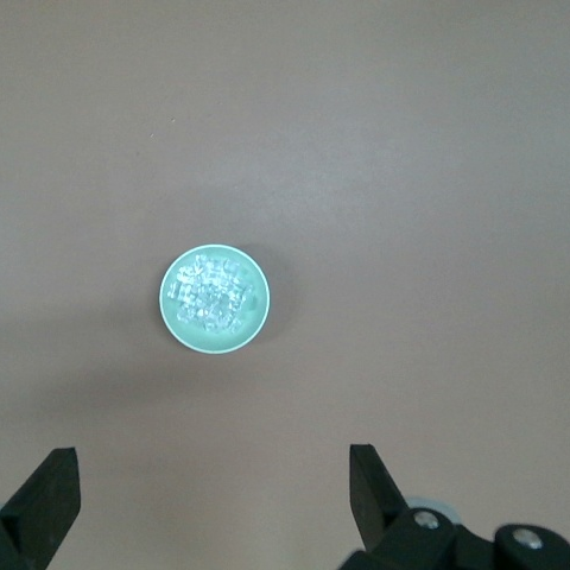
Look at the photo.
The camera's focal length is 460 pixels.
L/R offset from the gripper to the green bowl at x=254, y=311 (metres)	0.03 right
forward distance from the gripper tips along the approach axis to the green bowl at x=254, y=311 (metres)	0.42
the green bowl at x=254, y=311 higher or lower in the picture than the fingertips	higher
